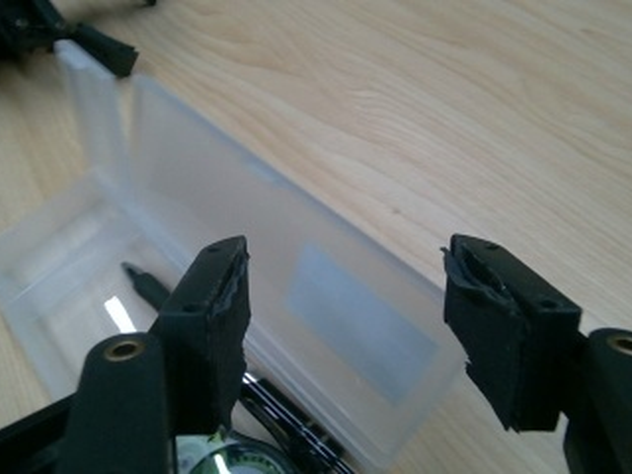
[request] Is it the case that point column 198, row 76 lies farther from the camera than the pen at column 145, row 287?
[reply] Yes
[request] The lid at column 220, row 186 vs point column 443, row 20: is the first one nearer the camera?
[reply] Yes
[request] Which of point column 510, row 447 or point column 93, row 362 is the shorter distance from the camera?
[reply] Point column 93, row 362
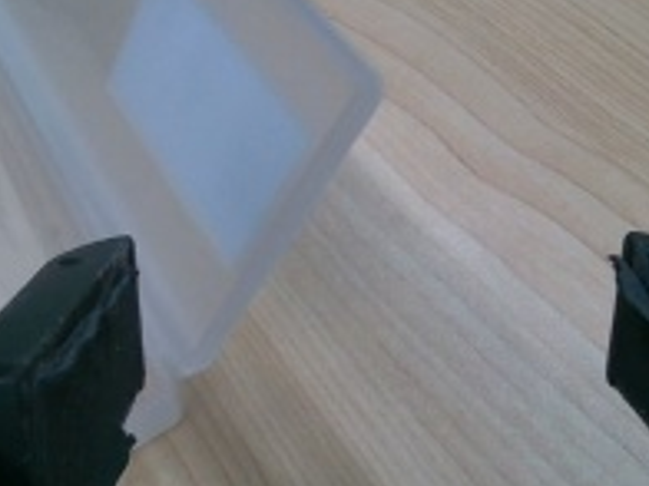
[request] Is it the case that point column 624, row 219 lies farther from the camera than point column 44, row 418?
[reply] Yes
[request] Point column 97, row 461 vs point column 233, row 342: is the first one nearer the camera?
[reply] Yes
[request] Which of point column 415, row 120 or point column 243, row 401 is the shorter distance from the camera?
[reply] Point column 243, row 401
